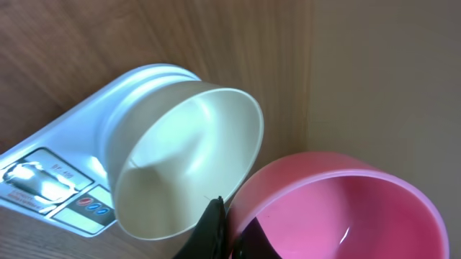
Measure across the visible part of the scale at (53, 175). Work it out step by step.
Actual size ≈ 16.9 cm
Opposite edges: (39, 219), (126, 73)
Size in pixels = sqrt((126 - 39)^2 + (219 - 73)^2) = 170 px
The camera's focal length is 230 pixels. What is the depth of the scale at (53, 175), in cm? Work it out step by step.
Depth = focal length * actual size / size in pixels = 230 * 16.9 / 170 = 22.9 cm
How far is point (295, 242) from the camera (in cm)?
10.9
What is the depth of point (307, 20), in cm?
40.1
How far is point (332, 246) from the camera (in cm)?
11.1
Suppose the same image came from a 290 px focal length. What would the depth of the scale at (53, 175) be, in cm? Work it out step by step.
Depth = focal length * actual size / size in pixels = 290 * 16.9 / 170 = 28.8 cm
